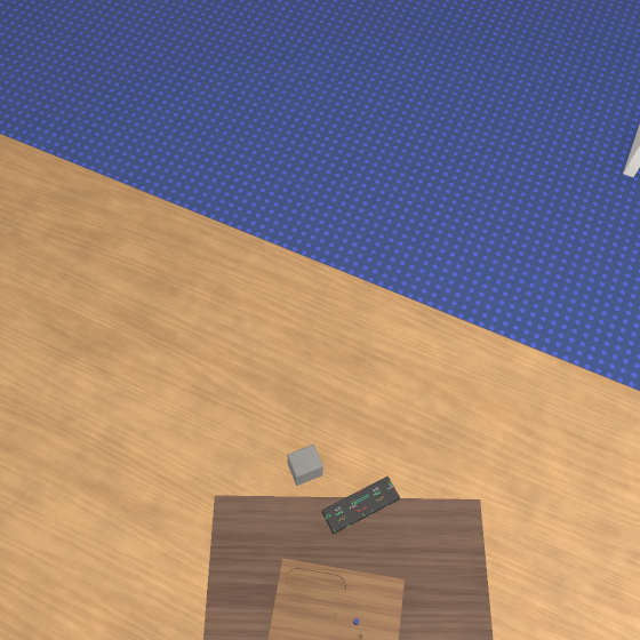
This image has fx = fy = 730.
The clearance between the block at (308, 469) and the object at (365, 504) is 41mm.
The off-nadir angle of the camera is 28 degrees.
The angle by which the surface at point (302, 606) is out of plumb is 90 degrees.
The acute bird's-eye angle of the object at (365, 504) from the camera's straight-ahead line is 61 degrees.
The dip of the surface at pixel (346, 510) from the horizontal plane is 0 degrees.
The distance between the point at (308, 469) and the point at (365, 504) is 85mm.
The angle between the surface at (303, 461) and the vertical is 90 degrees.
